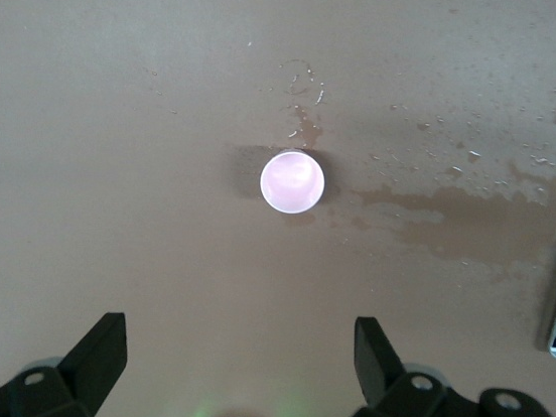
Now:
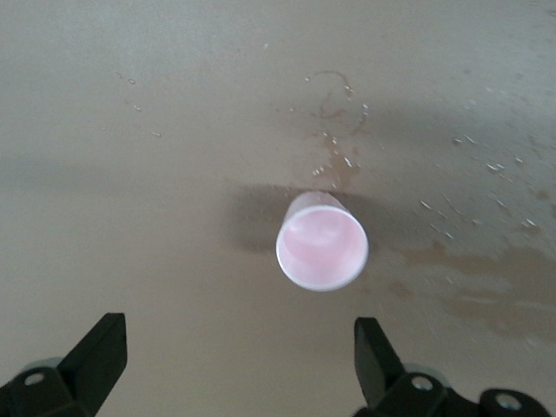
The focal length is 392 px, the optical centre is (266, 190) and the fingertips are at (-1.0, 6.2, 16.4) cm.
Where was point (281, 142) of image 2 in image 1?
[264, 113]
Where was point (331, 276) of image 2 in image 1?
[301, 203]
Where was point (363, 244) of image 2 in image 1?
[322, 178]
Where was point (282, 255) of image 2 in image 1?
[265, 188]
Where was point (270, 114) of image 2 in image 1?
[255, 93]
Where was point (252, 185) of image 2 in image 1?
[244, 147]
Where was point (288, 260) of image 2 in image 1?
[269, 192]
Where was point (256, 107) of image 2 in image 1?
[245, 88]
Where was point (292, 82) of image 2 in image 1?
[270, 68]
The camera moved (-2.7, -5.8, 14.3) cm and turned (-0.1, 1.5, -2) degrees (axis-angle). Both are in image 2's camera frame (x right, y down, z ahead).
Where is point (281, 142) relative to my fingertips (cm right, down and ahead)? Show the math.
Same point in image 1: (264, 113)
Lens distortion: small
Without the rotation = (264, 113) rotated by (0.1, -1.5, 2) degrees = (256, 112)
Disparity in y = 112 - 142 = -30 px
Pixels from centre = 112 - 190 = -78 px
Depth = (focal length * move down - pixels from centre * move ahead) / disparity = (392 * (-5.8) - (-78) * 14.3) / (-30) = (-2273.6 - (-1115.4)) / (-30) = -1158.2 / (-30) = 38.6 cm
Right of the camera = (x - centre x) * depth / focal length = (281 - 266) * 38.6 / 392 = 1.5 cm
Down from the camera = (y - centre y) * depth / focal length = (142 - 190) * 38.6 / 392 = -4.7 cm
Offset = (right, down, depth) - fingertips = (1.5, -4.7, 38.6) - (-1.0, 6.2, 16.4) = (2.5, -10.9, 22.2) cm
Between the fingers? no
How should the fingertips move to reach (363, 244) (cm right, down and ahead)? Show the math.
Same point in image 1: (322, 178)
Lens distortion: small
Without the rotation = (322, 178) rotated by (0.1, -1.5, 2) degrees = (312, 179)
Disparity in y = 179 - 244 = -65 px
Pixels from centre = 179 - 190 = -11 px
Depth = (focal length * move down - pixels from centre * move ahead) / disparity = (392 * (-5.8) - (-11) * 14.3) / (-65) = (-2273.6 - (-157.3)) / (-65) = -2116.3 / (-65) = 32.6 cm
Right of the camera = (x - centre x) * depth / focal length = (363 - 266) * 32.6 / 392 = 8.1 cm
Down from the camera = (y - centre y) * depth / focal length = (244 - 190) * 32.6 / 392 = 4.5 cm
Offset = (right, down, depth) - fingertips = (8.1, 4.5, 32.6) - (-1.0, 6.2, 16.4) = (9.1, -1.7, 16.2) cm
Between the fingers? no
